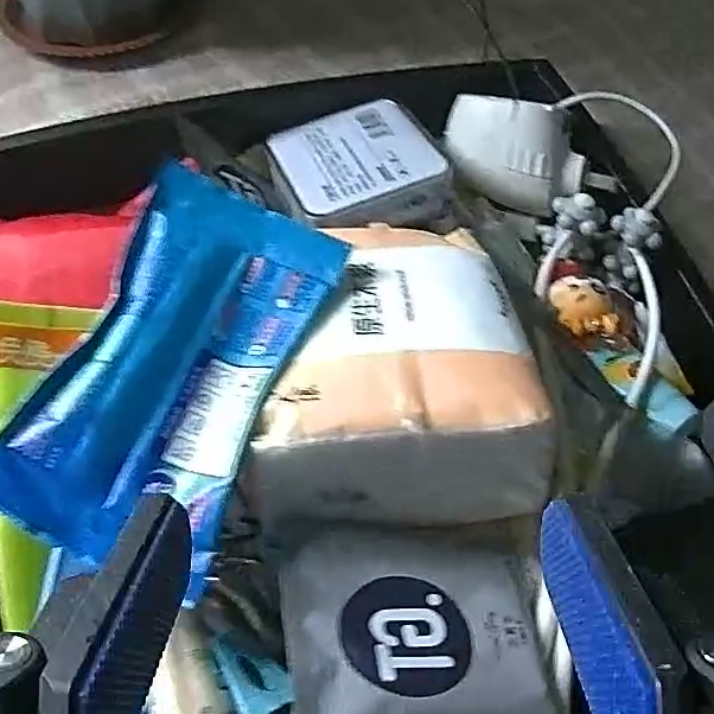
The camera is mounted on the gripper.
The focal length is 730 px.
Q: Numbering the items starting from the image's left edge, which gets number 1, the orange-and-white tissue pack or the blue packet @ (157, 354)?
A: the blue packet
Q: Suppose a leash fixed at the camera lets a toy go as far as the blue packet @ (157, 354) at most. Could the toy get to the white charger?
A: no
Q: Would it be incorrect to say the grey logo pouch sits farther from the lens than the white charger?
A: yes
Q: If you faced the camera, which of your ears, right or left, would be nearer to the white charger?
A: left
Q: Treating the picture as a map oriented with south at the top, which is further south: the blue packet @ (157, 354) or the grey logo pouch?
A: the blue packet
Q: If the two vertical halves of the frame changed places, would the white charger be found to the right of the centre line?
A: no
